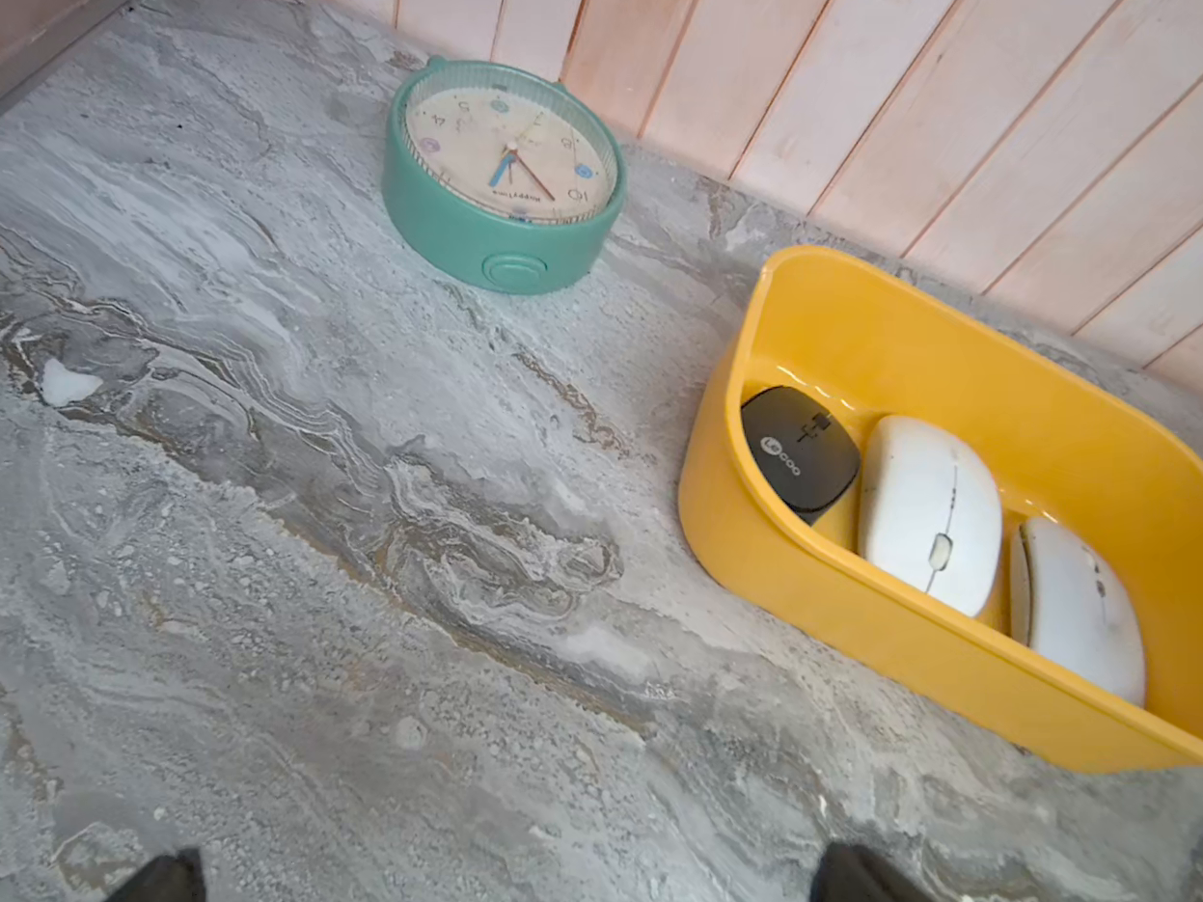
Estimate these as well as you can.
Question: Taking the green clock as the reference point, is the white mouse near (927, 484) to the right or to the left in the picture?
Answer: Right

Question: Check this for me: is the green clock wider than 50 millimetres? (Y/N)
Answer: Y

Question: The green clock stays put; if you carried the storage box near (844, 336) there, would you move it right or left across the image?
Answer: Left

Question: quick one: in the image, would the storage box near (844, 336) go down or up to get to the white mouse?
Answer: Down

